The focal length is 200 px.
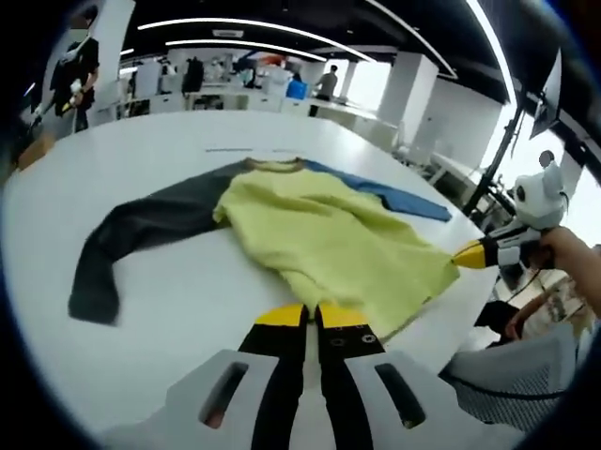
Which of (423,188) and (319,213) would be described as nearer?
(319,213)

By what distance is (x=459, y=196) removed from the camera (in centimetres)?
196.5

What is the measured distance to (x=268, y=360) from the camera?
0.197 ft

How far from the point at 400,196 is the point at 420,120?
444.2cm

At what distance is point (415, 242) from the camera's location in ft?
0.93

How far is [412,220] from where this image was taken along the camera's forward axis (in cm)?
38.6

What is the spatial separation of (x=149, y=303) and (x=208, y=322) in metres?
0.07

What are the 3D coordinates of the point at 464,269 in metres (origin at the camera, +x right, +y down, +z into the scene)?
(0.308, 0.096, 0.300)

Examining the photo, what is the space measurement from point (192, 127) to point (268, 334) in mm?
711

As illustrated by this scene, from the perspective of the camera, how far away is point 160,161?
34.1cm

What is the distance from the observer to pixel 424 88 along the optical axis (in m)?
3.01

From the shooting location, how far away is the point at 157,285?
0.16 m

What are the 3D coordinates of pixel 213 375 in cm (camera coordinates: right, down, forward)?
(-3.2, 5.2, 4.6)

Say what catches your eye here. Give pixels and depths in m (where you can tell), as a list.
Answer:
- dark grey sleeve [141,230]: 0.184 m
- blue sleeve [394,195]: 0.446 m
- light stand [499,159]
- long-sleeved garment [318,226]: 0.277 m
- person [326,83]: 3.479 m
- white table [169,308]: 0.144 m

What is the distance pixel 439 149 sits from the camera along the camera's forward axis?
83.14 inches

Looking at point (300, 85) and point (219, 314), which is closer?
point (219, 314)

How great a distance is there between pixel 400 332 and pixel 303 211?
0.20 meters
